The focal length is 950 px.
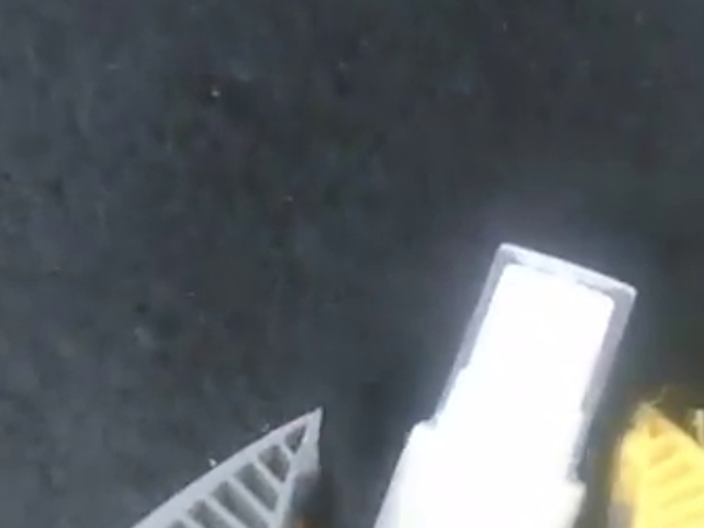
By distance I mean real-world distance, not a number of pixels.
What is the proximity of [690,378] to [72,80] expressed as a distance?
94 millimetres

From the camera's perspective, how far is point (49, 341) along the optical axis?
14.0cm

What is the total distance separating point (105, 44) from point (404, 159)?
4.4 cm

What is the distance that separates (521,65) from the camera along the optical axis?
12.4cm

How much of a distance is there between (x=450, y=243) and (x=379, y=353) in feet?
0.060

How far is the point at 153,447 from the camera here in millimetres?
138

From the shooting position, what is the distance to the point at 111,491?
140mm

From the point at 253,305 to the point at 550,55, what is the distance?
0.172 feet

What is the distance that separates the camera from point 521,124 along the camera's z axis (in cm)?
12.4

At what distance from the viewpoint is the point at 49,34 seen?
0.137 metres

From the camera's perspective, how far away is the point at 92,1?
13.5 centimetres

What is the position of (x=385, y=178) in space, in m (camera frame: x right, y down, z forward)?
(0.005, -0.012, 0.128)

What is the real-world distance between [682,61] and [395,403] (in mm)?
59

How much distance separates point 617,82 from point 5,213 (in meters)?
0.087

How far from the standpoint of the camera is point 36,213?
139mm

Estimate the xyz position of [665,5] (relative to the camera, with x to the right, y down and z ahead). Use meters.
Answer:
(0.040, -0.033, 0.119)

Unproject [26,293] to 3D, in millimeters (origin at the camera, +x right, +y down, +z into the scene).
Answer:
(-46, 4, 141)

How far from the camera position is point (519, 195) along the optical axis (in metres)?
0.125
